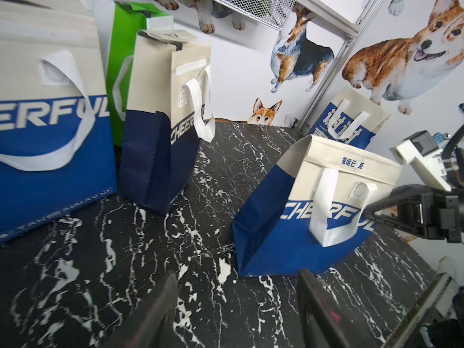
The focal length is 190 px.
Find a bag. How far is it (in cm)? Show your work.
Pixel: (297, 226)
Edge pixels: (262, 275), (361, 149)
Apparent span = √((361 − 262)² + (275 − 149)²) = 160 px
Real span ≈ 25.0 cm
Depth = focal length × real span / apparent span = 190 × 25.0 / 160 = 29.7 cm
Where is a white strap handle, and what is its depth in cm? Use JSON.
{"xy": [50, 161], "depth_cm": 23.9}
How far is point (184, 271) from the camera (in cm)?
32.3
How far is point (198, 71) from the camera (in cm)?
28.5
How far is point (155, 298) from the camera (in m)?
0.07
